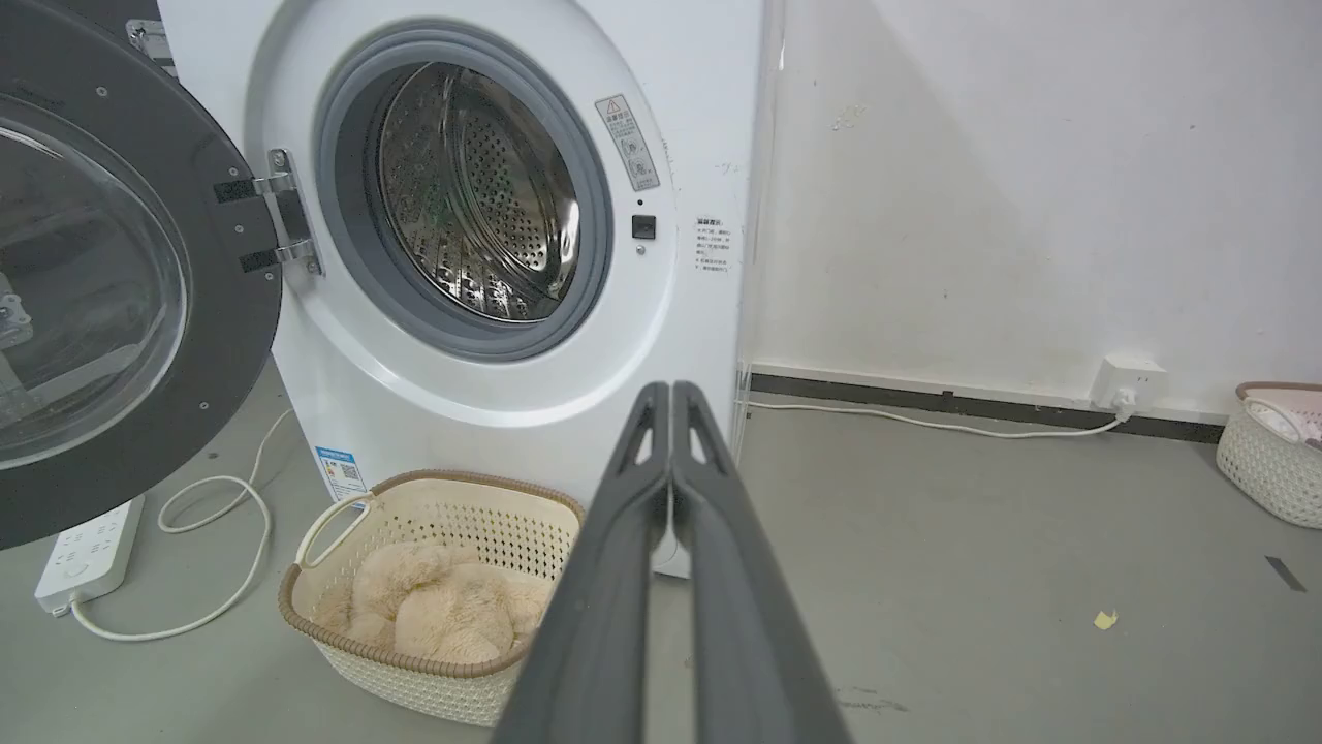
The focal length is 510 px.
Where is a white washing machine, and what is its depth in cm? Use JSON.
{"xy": [483, 179], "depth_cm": 80.8}
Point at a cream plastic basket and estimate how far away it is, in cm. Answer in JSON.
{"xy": [442, 507], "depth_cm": 67.5}
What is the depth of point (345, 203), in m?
0.562
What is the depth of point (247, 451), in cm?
95.7
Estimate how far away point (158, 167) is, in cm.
44.2
